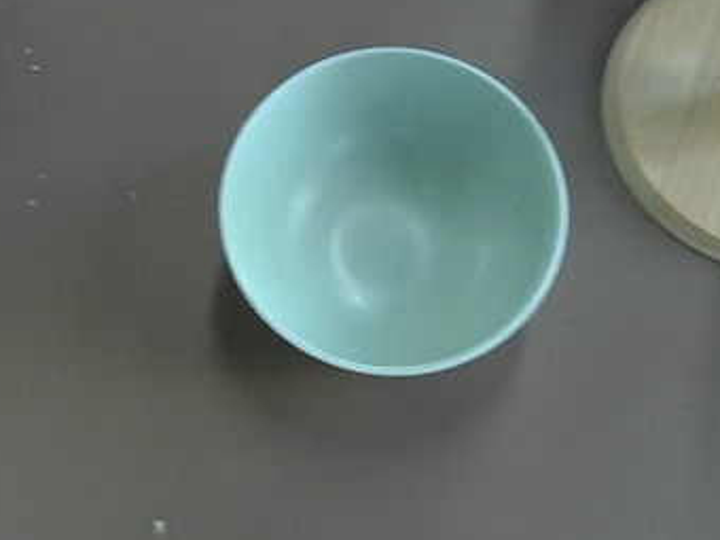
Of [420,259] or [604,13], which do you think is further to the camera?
[604,13]

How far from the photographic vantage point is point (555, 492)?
0.404 metres

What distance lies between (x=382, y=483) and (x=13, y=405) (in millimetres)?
163

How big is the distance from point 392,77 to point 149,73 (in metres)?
0.128

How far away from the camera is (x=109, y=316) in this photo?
0.430 m

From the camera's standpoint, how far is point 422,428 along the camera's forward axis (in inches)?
16.24

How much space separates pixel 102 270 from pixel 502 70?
204 mm

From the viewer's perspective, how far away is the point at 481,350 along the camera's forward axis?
1.192ft

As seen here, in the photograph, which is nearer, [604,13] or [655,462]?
[655,462]

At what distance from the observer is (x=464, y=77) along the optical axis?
39.5cm

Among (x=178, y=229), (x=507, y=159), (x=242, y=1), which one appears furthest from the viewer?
(x=242, y=1)

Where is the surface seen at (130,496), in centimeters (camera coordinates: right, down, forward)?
(-9.7, 9.5, 40.8)

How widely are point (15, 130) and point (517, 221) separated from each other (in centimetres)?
23.7

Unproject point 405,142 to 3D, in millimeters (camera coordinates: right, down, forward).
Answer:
(19, -55, 423)

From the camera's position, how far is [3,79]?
0.464 meters

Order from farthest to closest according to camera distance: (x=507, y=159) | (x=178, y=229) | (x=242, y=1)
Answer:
1. (x=242, y=1)
2. (x=178, y=229)
3. (x=507, y=159)

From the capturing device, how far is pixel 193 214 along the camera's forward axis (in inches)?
17.41

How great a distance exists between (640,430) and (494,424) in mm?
60

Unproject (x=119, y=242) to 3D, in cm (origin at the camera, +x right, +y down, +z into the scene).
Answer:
(-10.8, -1.2, 44.0)

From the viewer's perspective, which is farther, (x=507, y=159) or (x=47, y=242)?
(x=47, y=242)

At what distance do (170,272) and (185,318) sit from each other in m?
0.023

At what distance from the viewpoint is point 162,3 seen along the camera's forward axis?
0.473m

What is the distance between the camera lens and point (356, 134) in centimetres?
42.1
